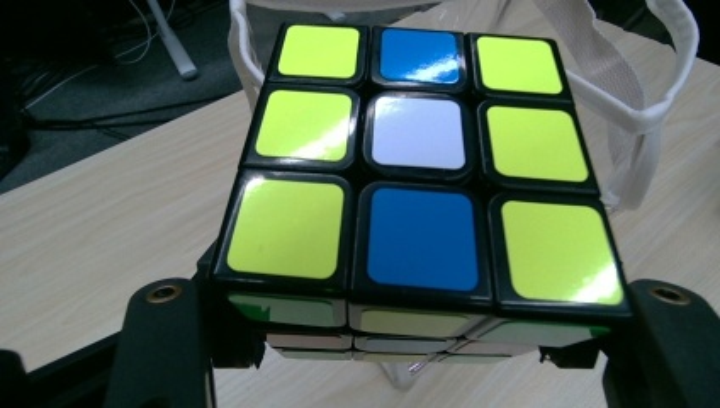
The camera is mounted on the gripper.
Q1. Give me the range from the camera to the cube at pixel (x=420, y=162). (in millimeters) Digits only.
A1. 75

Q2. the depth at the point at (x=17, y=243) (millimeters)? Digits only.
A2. 324

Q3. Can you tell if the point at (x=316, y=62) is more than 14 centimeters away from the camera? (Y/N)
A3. N

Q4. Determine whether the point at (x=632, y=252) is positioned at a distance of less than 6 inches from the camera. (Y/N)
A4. N

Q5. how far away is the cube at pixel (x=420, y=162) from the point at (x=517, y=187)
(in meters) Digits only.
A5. 0.019

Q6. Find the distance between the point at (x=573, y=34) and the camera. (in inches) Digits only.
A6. 9.8

